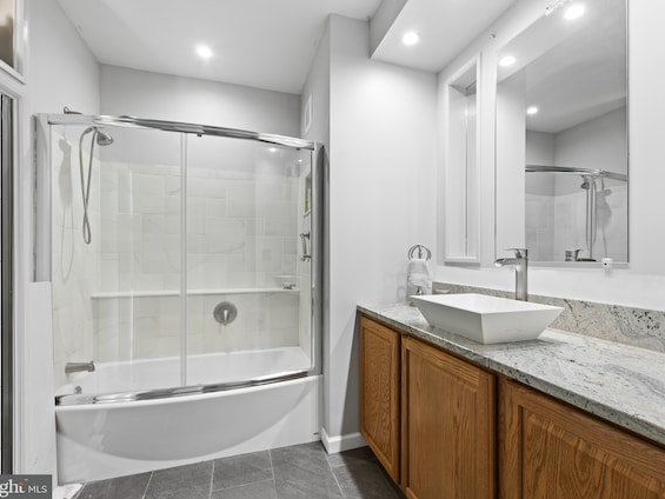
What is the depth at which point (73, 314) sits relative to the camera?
5.97 feet

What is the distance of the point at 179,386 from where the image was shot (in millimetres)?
1867

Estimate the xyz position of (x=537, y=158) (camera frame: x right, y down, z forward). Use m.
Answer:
(0.96, -0.43, 1.50)

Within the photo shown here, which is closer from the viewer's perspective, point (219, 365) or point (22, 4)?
point (22, 4)

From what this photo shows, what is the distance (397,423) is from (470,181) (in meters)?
1.40

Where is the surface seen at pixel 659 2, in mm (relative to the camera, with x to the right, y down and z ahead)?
(1061, -799, 1017)

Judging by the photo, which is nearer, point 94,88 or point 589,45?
point 589,45

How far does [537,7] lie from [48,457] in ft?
10.2

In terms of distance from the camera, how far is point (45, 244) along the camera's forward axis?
1.68m

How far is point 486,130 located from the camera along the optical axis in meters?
1.78

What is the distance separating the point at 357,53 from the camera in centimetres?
203

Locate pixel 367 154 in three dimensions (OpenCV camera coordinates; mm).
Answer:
(222, -587, 2026)

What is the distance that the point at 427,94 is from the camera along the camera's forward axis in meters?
2.18

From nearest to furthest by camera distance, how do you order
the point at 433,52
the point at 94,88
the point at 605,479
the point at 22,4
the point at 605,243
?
the point at 605,479
the point at 605,243
the point at 22,4
the point at 433,52
the point at 94,88

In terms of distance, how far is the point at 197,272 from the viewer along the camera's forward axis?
2064 mm

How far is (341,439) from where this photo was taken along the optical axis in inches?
76.3

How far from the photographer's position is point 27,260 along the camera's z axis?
1551mm

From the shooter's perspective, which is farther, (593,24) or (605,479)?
(593,24)

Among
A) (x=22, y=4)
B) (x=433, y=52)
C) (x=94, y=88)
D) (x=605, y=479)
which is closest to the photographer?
(x=605, y=479)

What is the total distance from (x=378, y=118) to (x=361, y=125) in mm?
125

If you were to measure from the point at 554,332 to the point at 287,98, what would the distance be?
2.79 m

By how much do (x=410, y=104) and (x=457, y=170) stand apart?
541 mm

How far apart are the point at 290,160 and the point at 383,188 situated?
0.62 m
